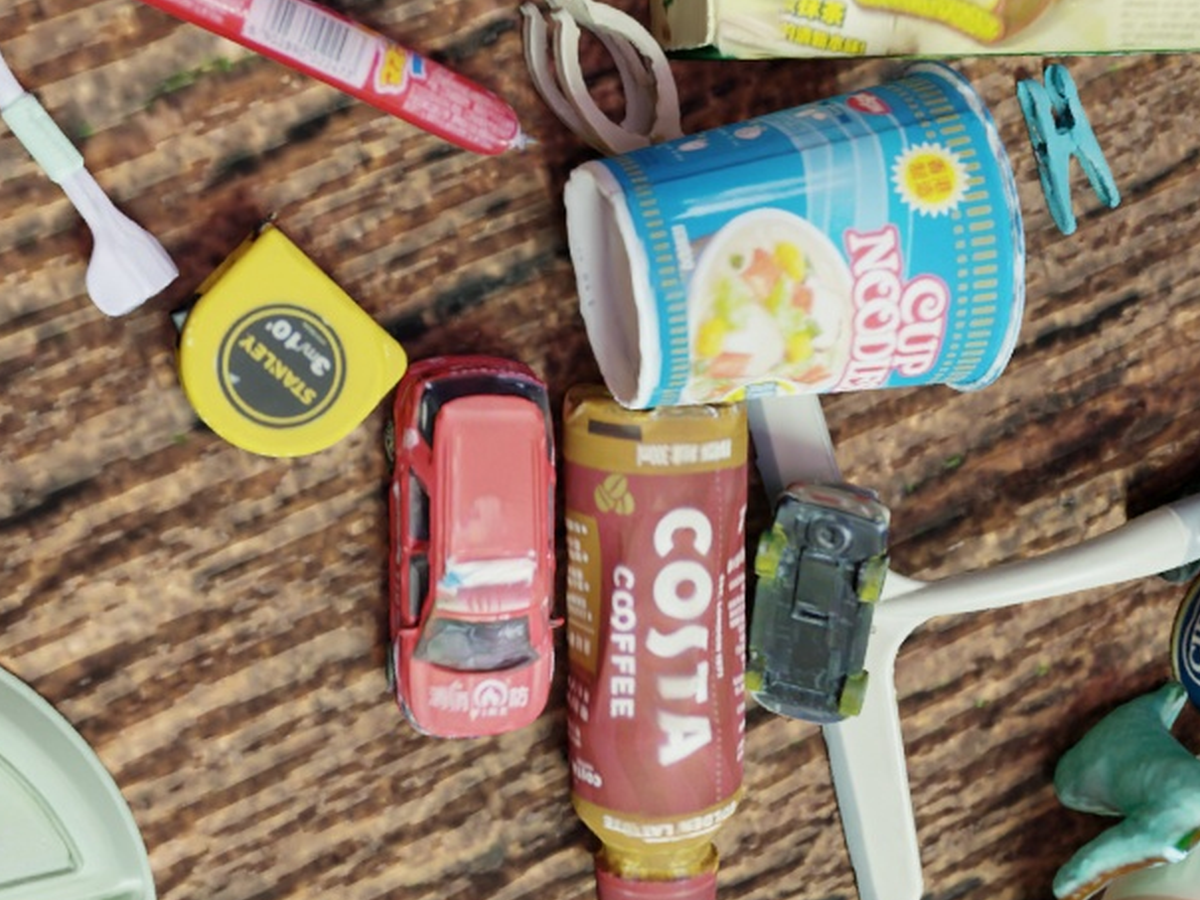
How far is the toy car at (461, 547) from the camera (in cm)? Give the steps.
Endpoints: (473, 356), (470, 736)
Physical size ≈ 11.7 cm
Size in pixels = √((473 − 470)² + (736 − 356)²) = 380 px
Focal length ≈ 1820 px
Distance = focal length × physical size ÷ size in pixels = 1820 × 11.7 ÷ 380 = 56.0 cm
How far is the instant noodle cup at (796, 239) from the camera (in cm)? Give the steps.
Endpoints: (567, 236), (1025, 239)
Physical size ≈ 13.3 cm
Size in pixels = √((1025 − 567)² + (239 − 236)²) = 458 px
Distance = focal length × physical size ÷ size in pixels = 1820 × 13.3 ÷ 458 = 52.9 cm
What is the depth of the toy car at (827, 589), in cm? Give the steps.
Endpoints: (836, 482), (793, 718)
Physical size ≈ 7.9 cm
Size in pixels = √((836 − 793)² + (718 − 482)²) = 240 px
Distance = focal length × physical size ÷ size in pixels = 1820 × 7.9 ÷ 240 = 59.9 cm
